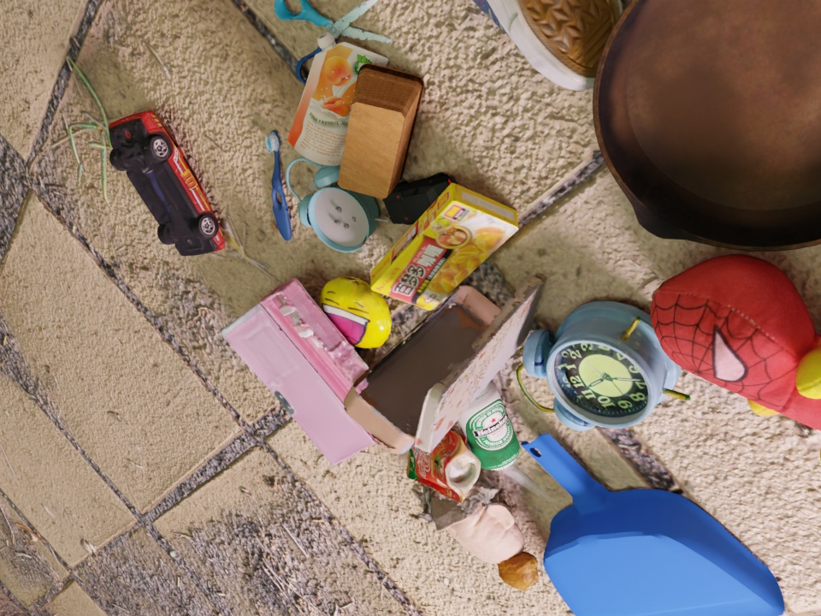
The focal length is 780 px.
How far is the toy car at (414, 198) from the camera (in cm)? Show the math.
Edges: (392, 222), (442, 172)
Real size ≈ 7.0 cm
Size in the image = √((442 − 392)² + (222 − 172)²) = 71 px
Distance from the camera = focal length × real size ÷ size in the image = 780 × 7.0 ÷ 71 = 76.9 cm
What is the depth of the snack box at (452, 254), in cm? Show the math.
Edges: (491, 198), (398, 300)
Real size ≈ 13.5 cm
Size in the image = √((491 − 398)² + (300 − 198)²) = 138 px
Distance from the camera = focal length × real size ÷ size in the image = 780 × 13.5 ÷ 138 = 76.3 cm
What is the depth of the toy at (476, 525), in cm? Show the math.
Edges: (429, 488), (515, 588)
Real size ≈ 15.4 cm
Size in the image = √((515 − 429)² + (588 − 488)²) = 132 px
Distance from the camera = focal length × real size ÷ size in the image = 780 × 15.4 ÷ 132 = 91.0 cm
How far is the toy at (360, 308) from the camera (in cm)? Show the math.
Edges: (331, 279), (384, 343)
Real size ≈ 9.4 cm
Size in the image = √((384 − 331)² + (343 − 279)²) = 83 px
Distance from the camera = focal length × real size ÷ size in the image = 780 × 9.4 ÷ 83 = 88.3 cm
